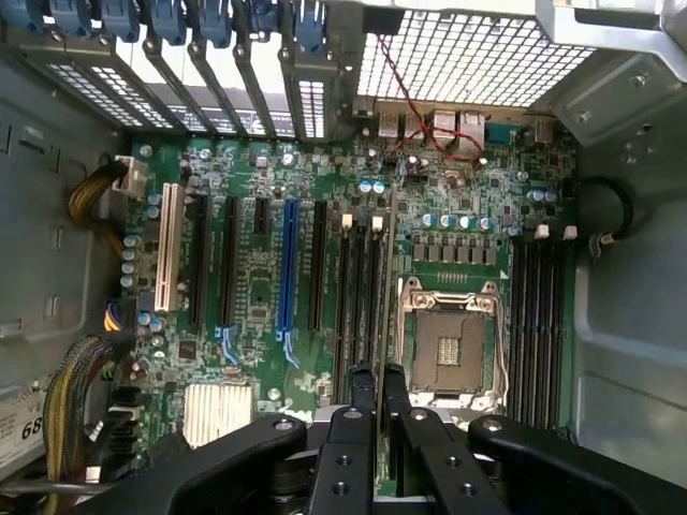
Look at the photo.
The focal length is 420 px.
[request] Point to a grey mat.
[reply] No grey mat in this image
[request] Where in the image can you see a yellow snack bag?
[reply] Yellow snack bag not found
